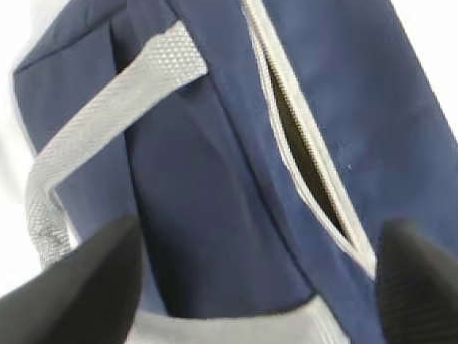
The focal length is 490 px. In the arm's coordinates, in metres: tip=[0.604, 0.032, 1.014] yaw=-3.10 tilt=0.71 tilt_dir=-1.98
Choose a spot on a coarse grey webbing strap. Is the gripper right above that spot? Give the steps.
Coarse grey webbing strap: at (158, 337)
Where the gripper would land: (136, 270)
Error right in the picture ≈ -0.009 m, after correcting for the viewing angle (in raw pixels, the point is right of the landing spot)
Error up in the picture ≈ -0.025 m
Picture right, in the arm's axes = (cos(yaw), sin(yaw)) = (cos(-3.10), sin(-3.10)) = (-0.999, -0.042)
Picture up, in the arm's axes = (-sin(yaw), cos(yaw)) = (0.042, -0.999)
Move = error right * picture right + error up * picture up = -0.009 * (-0.999, -0.042) + (-0.025) * (0.042, -0.999) = (0.008, 0.025) m
Goal = tip + move = (0.604, 0.032) + (0.008, 0.025) = (0.612, 0.057) m
Length of the move = sqrt(0.008^2 + 0.025^2) = 0.026 m
Lined up (within 0.02 m)? 0.026 >= 0.02, so no
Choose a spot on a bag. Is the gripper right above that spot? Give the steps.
Bag: at (227, 91)
Where the gripper would land: (136, 270)
Error right in the picture ≈ -0.008 m, after correcting for the viewing angle (in raw pixels, the point is right of the landing spot)
Error up in the picture ≈ 0.047 m
Picture right, in the arm's axes = (cos(yaw), sin(yaw)) = (cos(-3.10), sin(-3.10)) = (-0.999, -0.042)
Picture up, in the arm's axes = (-sin(yaw), cos(yaw)) = (0.042, -0.999)
Move = error right * picture right + error up * picture up = -0.008 * (-0.999, -0.042) + 0.047 * (0.042, -0.999) = (0.010, -0.047) m
Goal = tip + move = (0.604, 0.032) + (0.010, -0.047) = (0.614, -0.015) m
Length of the move = sqrt(0.010^2 + (-0.047)^2) = 0.048 m
Lined up (within 0.02 m)? 0.048 >= 0.02, so no
